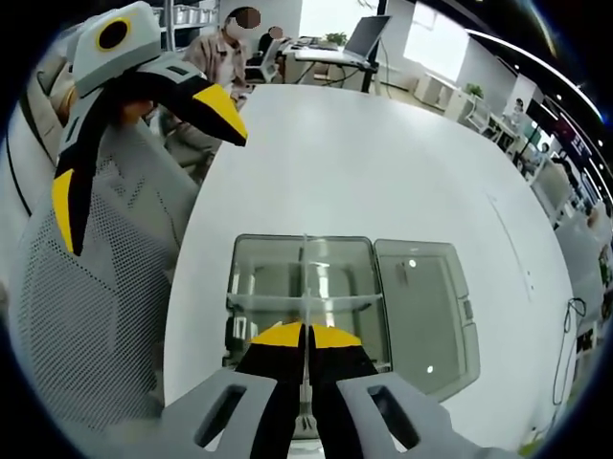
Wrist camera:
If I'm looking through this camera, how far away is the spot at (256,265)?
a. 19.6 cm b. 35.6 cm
a
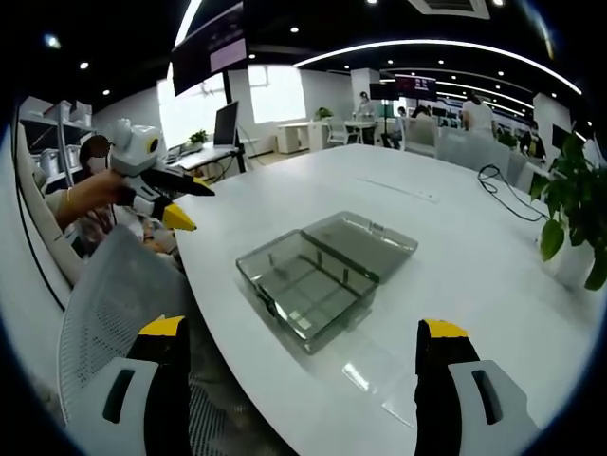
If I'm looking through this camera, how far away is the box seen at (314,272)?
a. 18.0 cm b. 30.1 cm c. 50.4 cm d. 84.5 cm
b
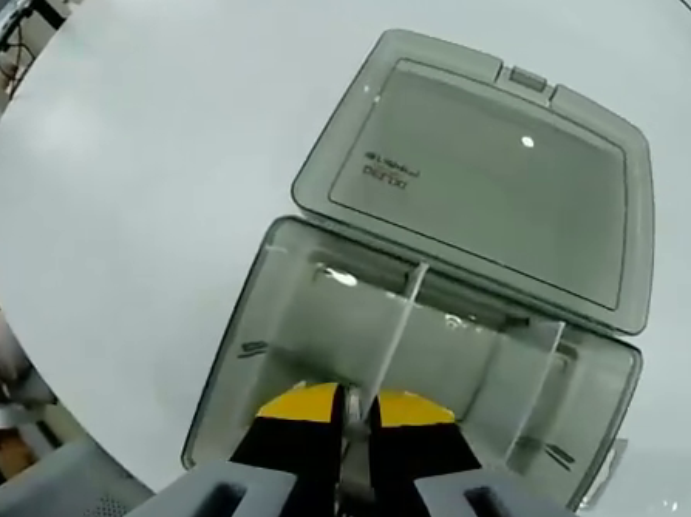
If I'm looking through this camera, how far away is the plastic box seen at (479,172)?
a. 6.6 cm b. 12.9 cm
b
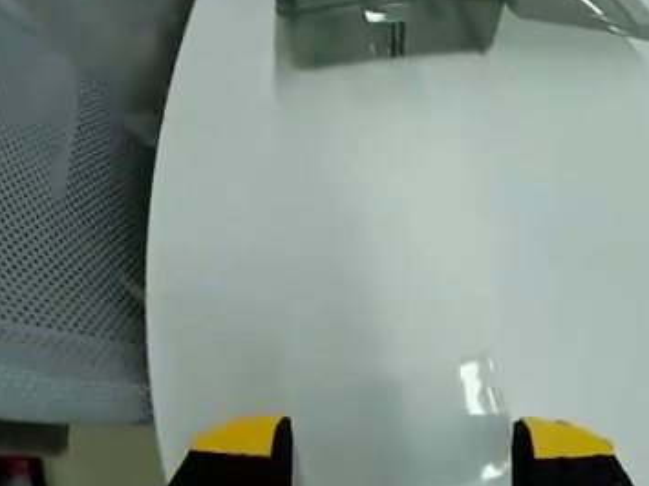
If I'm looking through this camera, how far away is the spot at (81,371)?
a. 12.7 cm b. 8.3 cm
a
